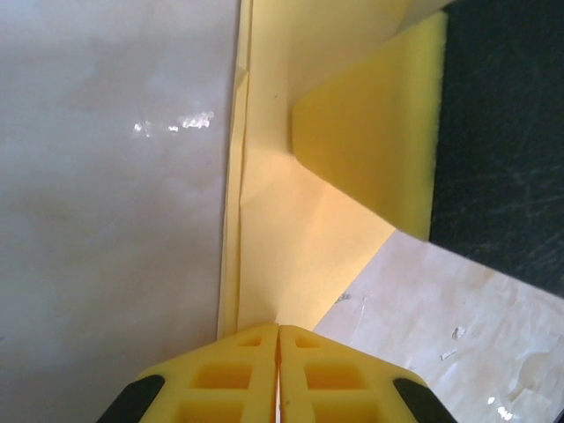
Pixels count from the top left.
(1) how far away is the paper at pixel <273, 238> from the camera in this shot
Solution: 3.5 in.
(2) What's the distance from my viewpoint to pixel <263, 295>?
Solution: 3.5 in.
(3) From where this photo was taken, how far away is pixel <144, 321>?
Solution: 3.0 in.
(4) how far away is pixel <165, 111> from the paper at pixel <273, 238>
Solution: 1.5 in.
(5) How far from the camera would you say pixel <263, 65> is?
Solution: 3.1 in.
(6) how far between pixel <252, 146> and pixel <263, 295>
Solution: 1.5 in.
